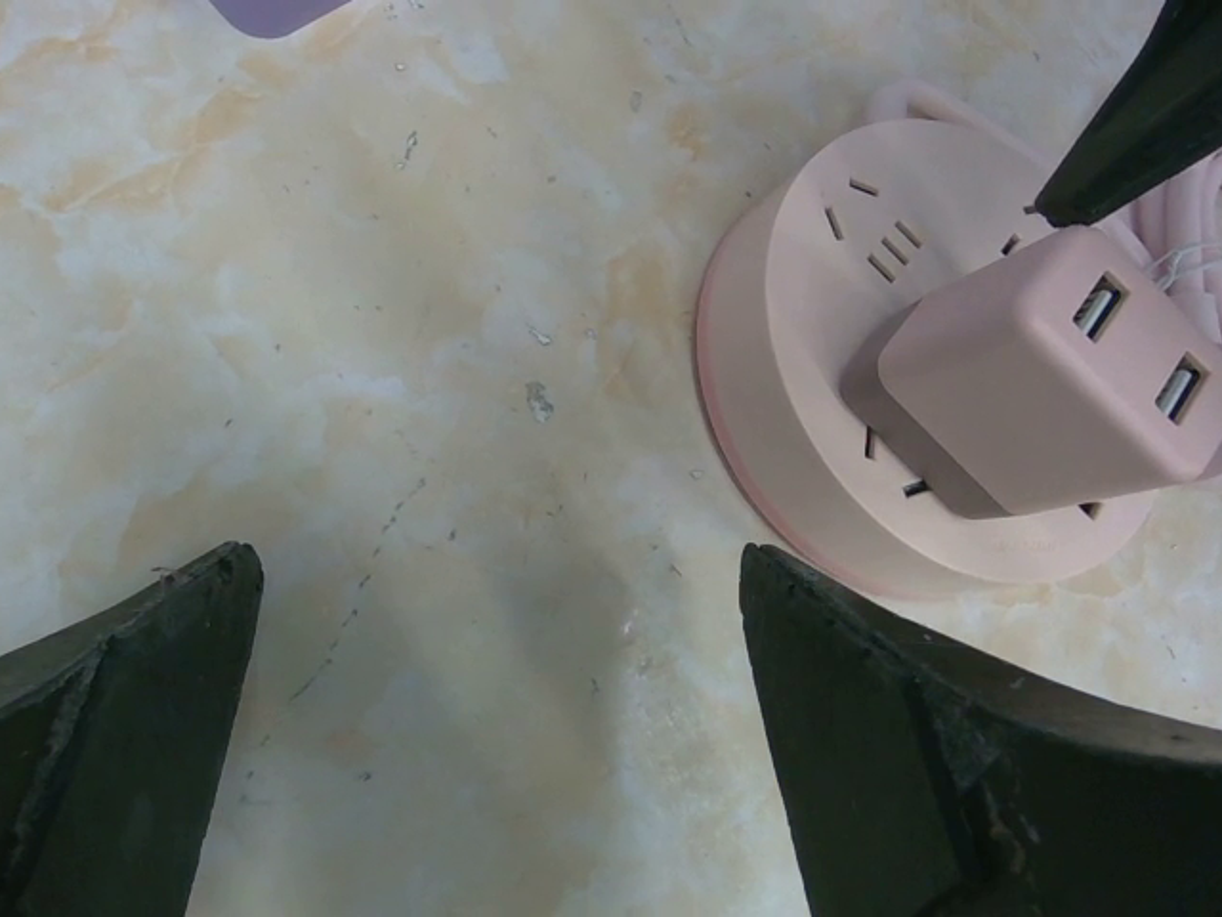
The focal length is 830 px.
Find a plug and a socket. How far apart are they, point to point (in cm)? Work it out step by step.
Plug: at (1041, 386), depth ≈ 12.8 cm
Socket: at (902, 209), depth ≈ 18.2 cm
Gap in the image plane ≈ 4.4 cm
Depth gap = 18.2 - 12.8 = 5.4 cm
Straight-line distance = √(gap in the image plane² + depth gap²) = √(4.4² + 5.4²) = 7.0 cm
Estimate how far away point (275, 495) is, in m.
0.159
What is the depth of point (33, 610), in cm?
14.3
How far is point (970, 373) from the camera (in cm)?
13.5
